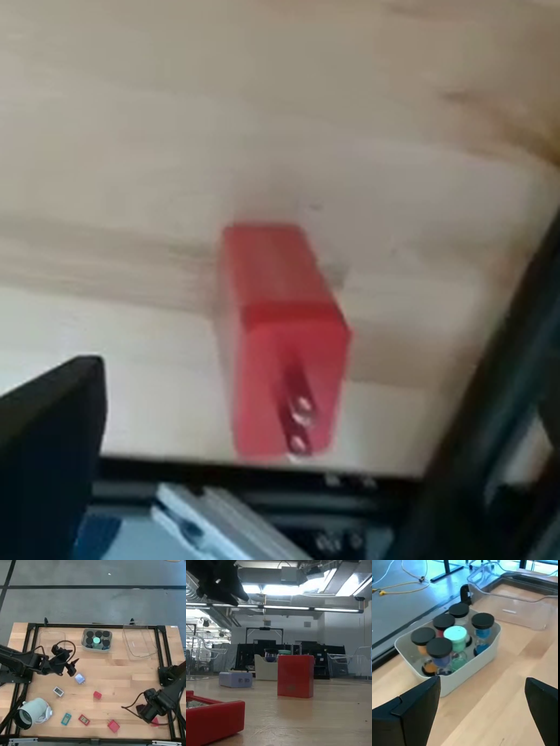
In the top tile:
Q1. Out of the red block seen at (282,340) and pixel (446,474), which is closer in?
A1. The red block seen at (282,340).

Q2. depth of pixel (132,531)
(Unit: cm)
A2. Around 27.7cm.

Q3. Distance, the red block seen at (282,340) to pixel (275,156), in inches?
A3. Around 2.3in.

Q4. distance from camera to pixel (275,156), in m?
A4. Around 0.209m.

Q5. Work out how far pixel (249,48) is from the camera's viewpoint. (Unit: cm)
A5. Around 19.1cm.

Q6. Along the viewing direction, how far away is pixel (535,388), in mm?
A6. Around 254mm.

